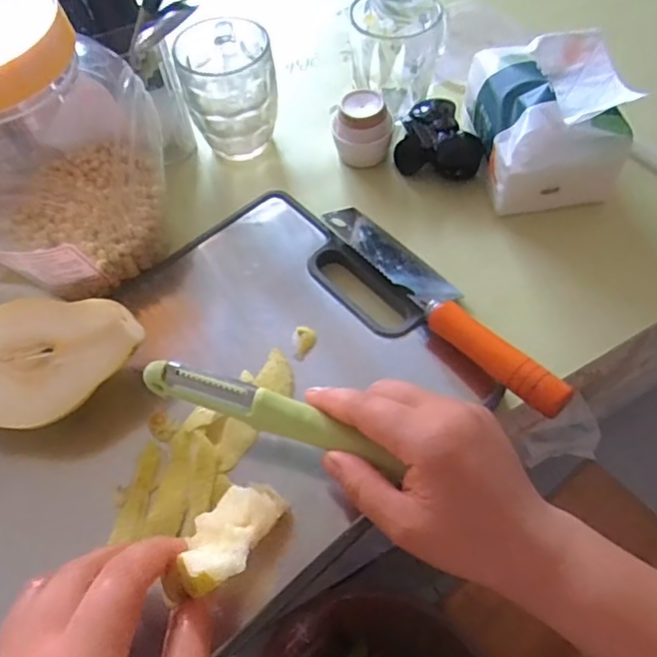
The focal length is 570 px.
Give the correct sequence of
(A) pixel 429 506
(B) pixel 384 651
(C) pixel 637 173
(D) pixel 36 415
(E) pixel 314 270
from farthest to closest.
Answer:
1. (B) pixel 384 651
2. (C) pixel 637 173
3. (E) pixel 314 270
4. (D) pixel 36 415
5. (A) pixel 429 506

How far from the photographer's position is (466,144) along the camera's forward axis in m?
0.474

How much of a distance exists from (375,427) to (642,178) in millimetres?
333

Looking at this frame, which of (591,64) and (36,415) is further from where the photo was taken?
(591,64)

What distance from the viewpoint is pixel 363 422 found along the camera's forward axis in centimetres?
28.9

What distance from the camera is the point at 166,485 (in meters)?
0.337

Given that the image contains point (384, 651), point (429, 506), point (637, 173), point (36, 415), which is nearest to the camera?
point (429, 506)

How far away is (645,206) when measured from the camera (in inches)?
17.37

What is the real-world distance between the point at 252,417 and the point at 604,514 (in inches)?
17.51

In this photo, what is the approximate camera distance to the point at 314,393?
32.2cm

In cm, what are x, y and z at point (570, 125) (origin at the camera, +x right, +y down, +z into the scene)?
(17.0, -14.3, 39.9)

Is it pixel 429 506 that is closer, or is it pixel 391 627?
pixel 429 506

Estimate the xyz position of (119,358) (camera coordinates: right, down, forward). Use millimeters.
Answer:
(-127, 18, 345)

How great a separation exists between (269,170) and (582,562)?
381mm

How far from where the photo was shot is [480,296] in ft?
1.371

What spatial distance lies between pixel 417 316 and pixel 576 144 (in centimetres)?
16.9

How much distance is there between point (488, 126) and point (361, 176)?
0.111 metres

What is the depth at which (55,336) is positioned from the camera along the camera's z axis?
1.134 ft

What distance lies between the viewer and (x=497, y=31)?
564 millimetres

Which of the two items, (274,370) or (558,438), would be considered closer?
(274,370)

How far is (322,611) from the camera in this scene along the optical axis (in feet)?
1.713

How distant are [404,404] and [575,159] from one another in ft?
0.811

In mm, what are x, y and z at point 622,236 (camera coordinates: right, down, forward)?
(224, -70, 432)
